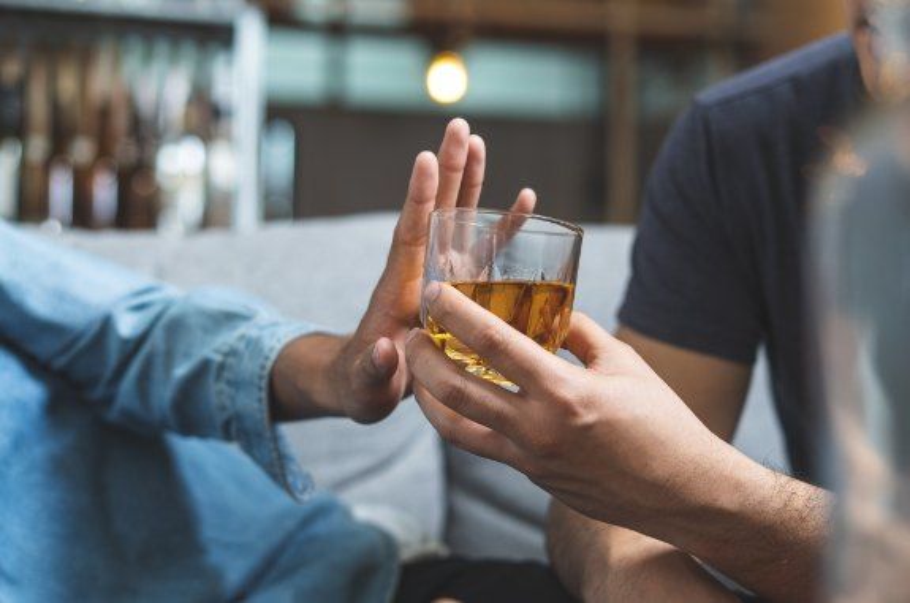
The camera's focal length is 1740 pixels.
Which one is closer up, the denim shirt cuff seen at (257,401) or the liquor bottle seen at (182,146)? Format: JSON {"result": "denim shirt cuff"}
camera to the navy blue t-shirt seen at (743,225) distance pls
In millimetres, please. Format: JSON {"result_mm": 1417}
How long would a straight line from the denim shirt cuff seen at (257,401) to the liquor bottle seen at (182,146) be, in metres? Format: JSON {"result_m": 1.175}
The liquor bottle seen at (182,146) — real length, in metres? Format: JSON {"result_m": 0.262}
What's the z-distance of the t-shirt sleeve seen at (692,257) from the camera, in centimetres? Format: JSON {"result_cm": 142.5}
